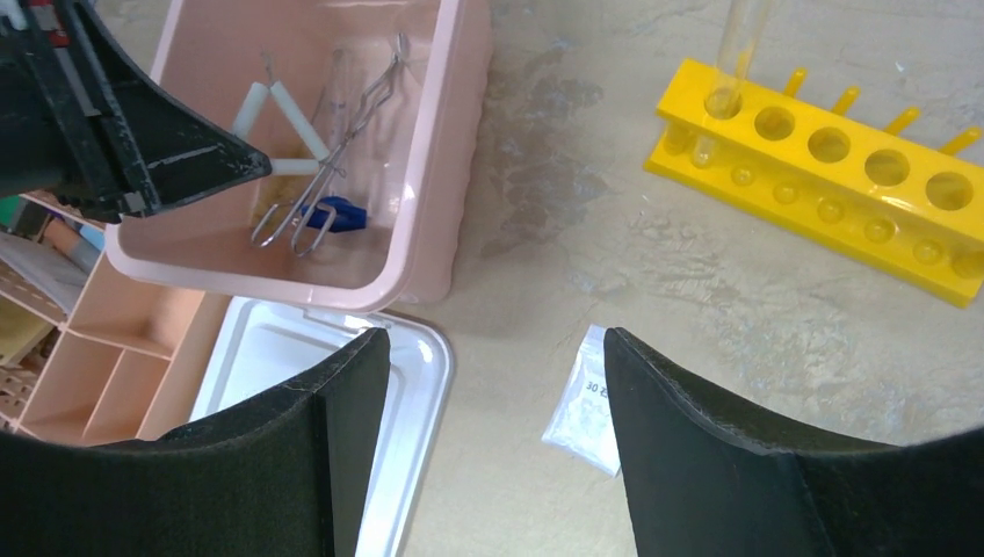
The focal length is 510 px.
Q: Where would you grab the pink tub at pixel x=186, y=248, its right or left side, to pull it in toward the middle of the image?
A: Right.
Q: If I tell the robot to shift its gripper leftward in the camera frame, will that help it reach the white packet at pixel x=579, y=432?
A: No.
Q: Which direction, left or right, in the camera's frame, would you tell someone to slide the white packet at pixel x=579, y=432 so it sits level with the gripper side to side?
A: Left.
Q: Which half of the photo, right or left, would you crop off to keep the part of the pink tub at pixel x=186, y=248?
A: Right.
